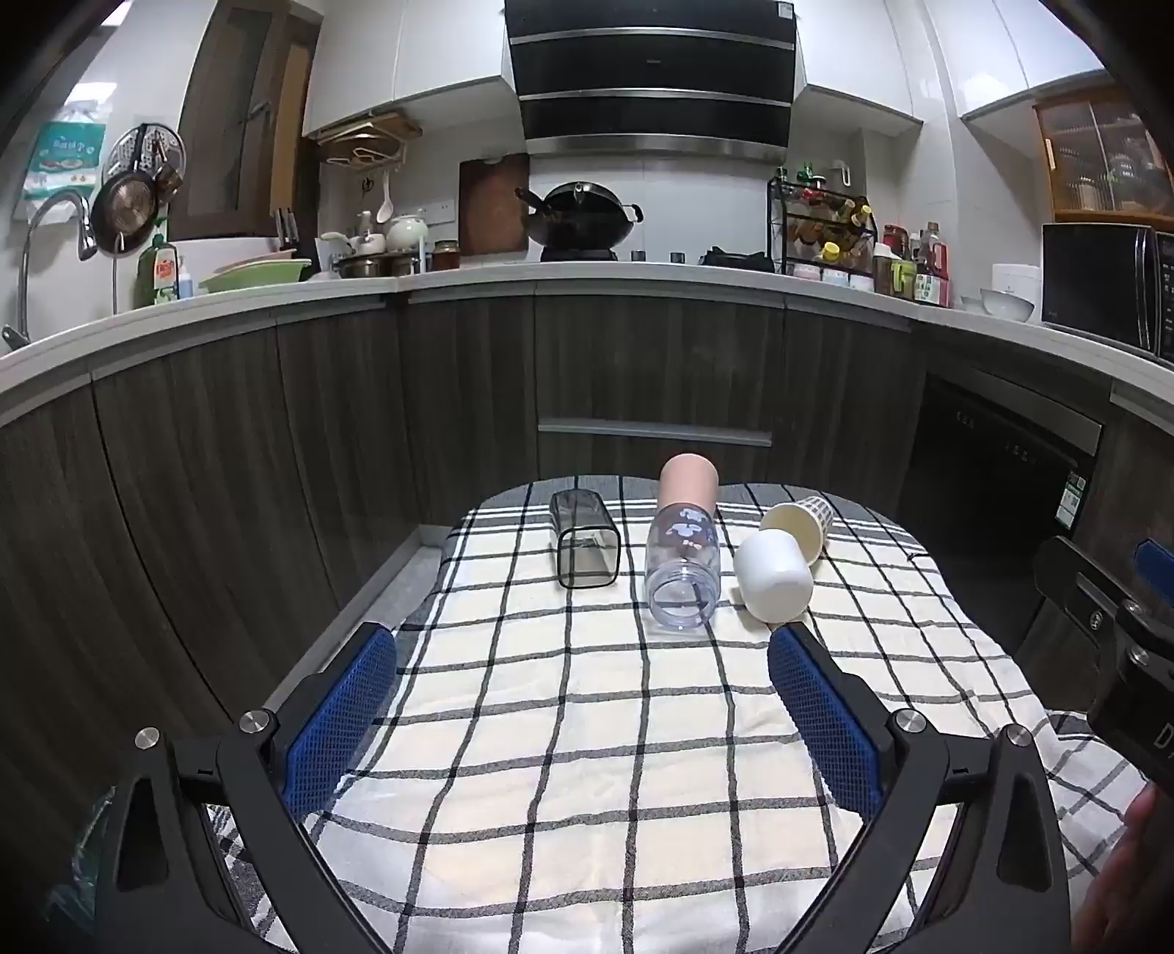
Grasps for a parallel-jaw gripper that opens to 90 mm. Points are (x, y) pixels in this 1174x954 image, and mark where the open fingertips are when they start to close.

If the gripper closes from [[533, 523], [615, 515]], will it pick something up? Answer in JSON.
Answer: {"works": true}

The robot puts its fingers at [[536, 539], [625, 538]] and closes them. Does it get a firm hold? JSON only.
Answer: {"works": true}

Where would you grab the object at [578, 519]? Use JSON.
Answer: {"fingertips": [[535, 535], [619, 526]]}

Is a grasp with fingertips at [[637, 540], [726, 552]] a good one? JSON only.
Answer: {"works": true}

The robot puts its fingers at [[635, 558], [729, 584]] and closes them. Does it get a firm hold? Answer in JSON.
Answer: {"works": true}

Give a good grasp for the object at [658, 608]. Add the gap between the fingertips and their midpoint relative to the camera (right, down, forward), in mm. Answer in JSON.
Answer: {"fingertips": [[635, 557], [727, 562]], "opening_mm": 86, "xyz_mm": [90, 55, 396]}

